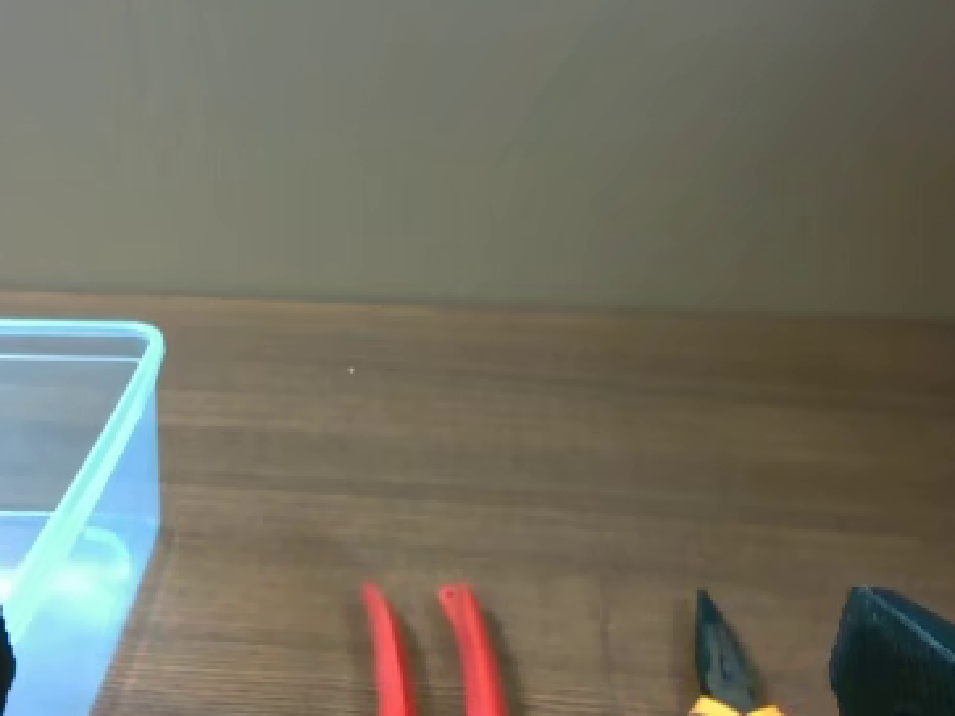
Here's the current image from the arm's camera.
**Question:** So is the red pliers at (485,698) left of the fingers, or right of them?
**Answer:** right

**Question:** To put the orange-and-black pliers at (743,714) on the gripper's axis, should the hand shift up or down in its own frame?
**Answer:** down

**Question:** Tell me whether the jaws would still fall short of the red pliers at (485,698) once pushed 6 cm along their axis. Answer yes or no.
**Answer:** yes

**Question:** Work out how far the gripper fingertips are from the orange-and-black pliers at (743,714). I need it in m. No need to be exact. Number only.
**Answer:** 0.25

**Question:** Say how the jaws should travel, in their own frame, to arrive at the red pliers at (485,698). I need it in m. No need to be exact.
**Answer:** right by 0.02; down by 0.18; forward by 0.14

